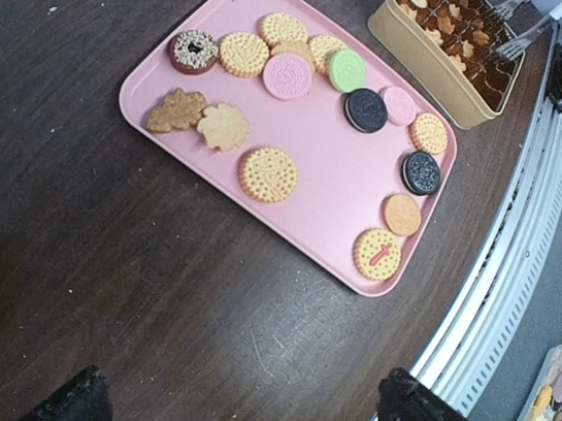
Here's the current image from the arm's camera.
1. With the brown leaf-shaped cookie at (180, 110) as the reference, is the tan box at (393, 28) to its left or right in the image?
Right
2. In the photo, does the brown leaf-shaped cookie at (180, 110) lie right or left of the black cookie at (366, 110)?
Left
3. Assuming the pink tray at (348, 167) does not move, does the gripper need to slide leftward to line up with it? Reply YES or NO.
NO
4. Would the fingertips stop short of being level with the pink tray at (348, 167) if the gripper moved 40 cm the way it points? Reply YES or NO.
NO
